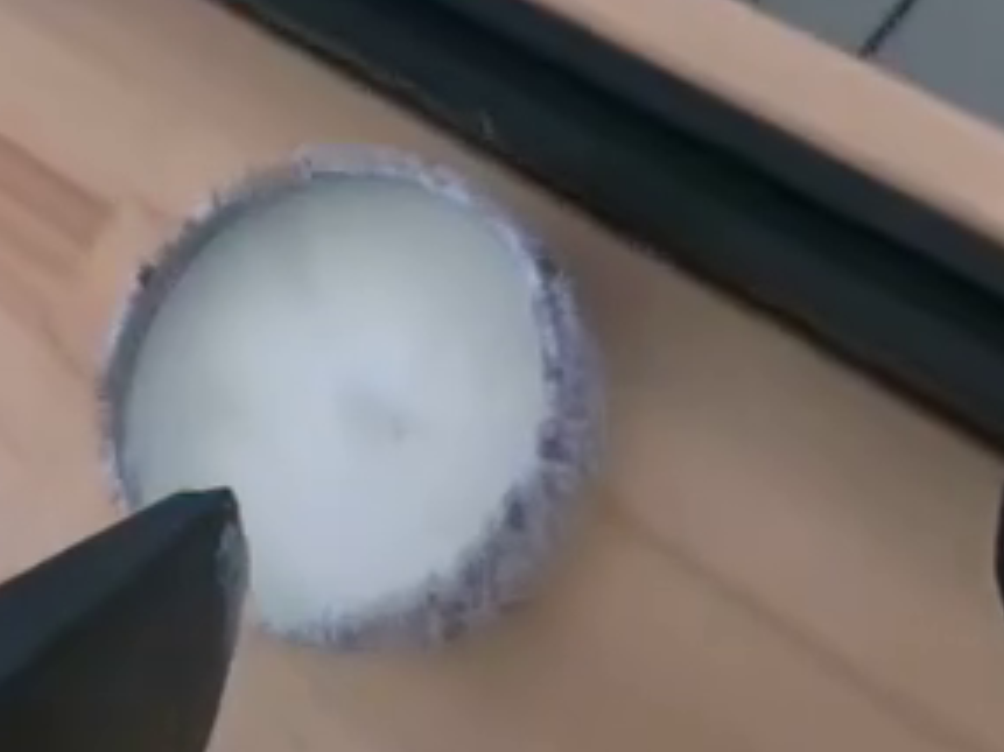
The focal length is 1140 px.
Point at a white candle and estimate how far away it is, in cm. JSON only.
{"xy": [351, 372], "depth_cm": 14.2}
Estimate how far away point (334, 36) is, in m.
0.17
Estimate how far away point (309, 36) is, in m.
0.18
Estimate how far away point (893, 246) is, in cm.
14.5
